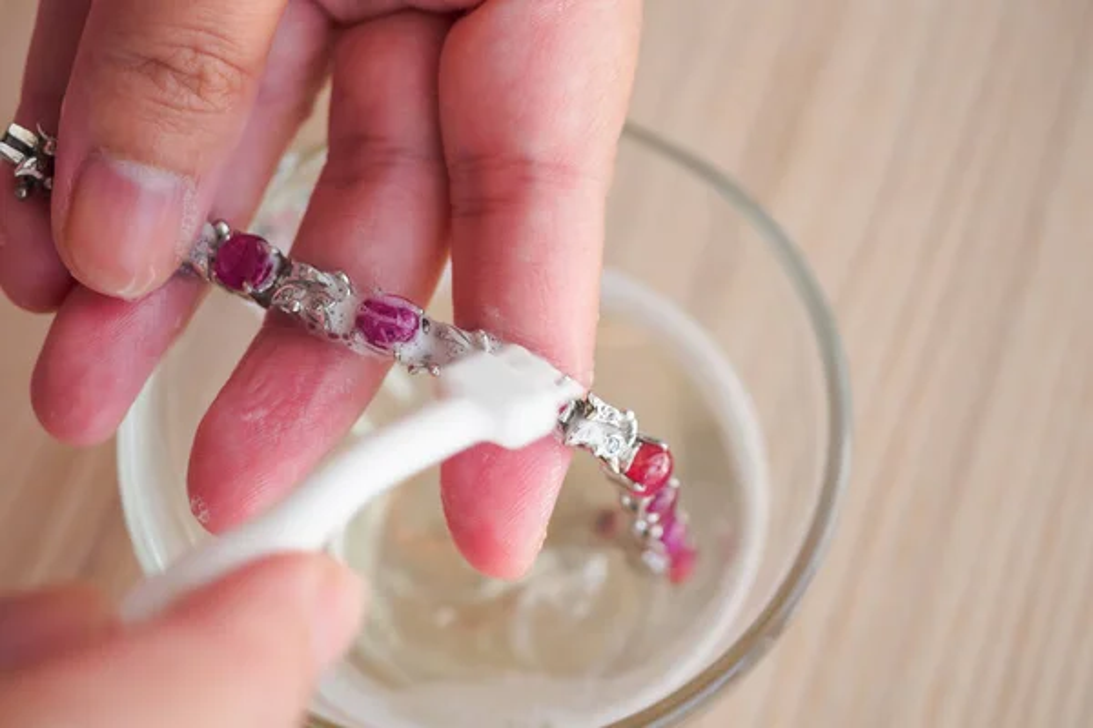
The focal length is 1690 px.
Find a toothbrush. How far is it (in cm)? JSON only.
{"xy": [379, 465], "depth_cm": 18.2}
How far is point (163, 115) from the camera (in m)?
0.207
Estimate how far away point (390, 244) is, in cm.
23.2
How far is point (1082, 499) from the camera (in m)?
0.262
